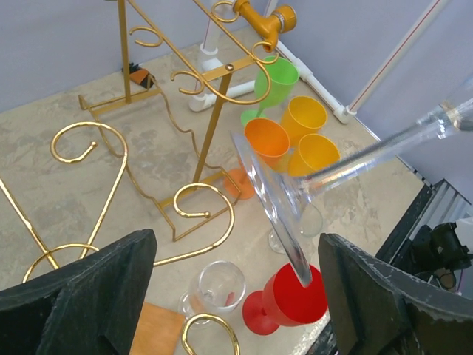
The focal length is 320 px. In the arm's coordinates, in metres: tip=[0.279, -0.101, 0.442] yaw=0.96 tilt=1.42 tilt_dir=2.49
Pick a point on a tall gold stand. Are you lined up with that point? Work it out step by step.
Tall gold stand: pixel (224, 72)
Going straight down, the gripper lands at: (164, 335)
Error right in the picture ≈ 0.006 m
Error up in the picture ≈ 0.232 m
Picture right, in the arm's axes = (cos(yaw), sin(yaw)) = (cos(0.96), sin(0.96)) = (0.574, 0.819)
Picture up, in the arm's axes = (-sin(yaw), cos(yaw)) = (-0.819, 0.574)
Move = error right × picture right + error up × picture up = 0.006 × (0.574, 0.819) + 0.232 × (-0.819, 0.574) = (-0.187, 0.138) m
Target = tip + move = (0.279, -0.101) + (-0.187, 0.138) = (0.092, 0.037) m
Length of the move = √((-0.187)² + 0.138²) = 0.232 m
Lined up (within 0.02 m)? 0.232 ≥ 0.02, so no
